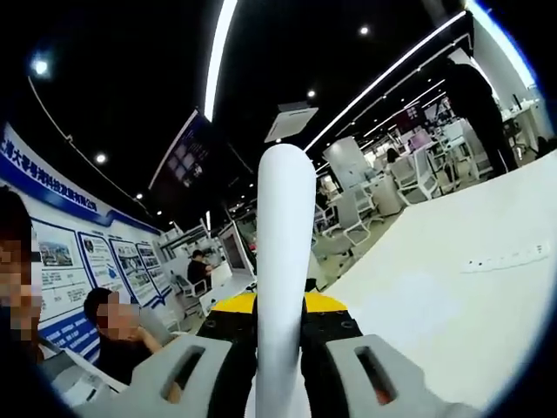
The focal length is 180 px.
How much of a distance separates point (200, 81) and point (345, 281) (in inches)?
97.77

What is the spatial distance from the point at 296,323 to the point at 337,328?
0.02 m

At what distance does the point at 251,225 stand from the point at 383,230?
3.45m

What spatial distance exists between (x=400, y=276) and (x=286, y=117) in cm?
310.1

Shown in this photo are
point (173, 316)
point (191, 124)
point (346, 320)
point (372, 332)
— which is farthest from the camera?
point (173, 316)

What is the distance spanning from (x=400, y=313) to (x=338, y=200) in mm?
2319

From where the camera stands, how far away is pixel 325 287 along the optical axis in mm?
2092

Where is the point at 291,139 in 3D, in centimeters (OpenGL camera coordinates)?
(35.6, 192.7, -467.8)

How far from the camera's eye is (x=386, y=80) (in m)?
3.13

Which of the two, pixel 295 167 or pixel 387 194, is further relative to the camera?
pixel 387 194

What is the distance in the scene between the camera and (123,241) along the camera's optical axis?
214.4cm

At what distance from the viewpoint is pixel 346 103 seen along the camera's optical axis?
3.60 meters

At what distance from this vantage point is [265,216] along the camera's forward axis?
0.08m

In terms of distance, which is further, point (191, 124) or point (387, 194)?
point (387, 194)

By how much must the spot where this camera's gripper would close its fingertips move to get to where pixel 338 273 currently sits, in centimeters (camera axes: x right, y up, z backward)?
(77.1, -74.9, -207.1)

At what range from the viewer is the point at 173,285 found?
3552mm

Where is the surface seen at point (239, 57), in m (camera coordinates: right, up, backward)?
(-0.491, 1.930, -1.666)

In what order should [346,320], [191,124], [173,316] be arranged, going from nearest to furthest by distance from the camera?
1. [346,320]
2. [191,124]
3. [173,316]

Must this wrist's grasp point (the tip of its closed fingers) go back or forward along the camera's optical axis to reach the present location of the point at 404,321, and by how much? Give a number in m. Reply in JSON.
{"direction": "forward", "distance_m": 0.135}

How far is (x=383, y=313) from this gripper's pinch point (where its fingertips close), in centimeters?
36.3

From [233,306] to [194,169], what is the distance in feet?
2.46

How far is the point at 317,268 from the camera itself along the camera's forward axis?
2.13 meters

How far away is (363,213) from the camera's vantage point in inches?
126.35

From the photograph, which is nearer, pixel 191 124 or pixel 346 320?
pixel 346 320

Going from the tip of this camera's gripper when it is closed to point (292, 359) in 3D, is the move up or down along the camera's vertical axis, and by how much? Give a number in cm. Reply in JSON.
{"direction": "down", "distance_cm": 2.9}

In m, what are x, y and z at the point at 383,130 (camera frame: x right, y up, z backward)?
(3.134, 2.428, -4.456)

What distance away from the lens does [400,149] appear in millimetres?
3380
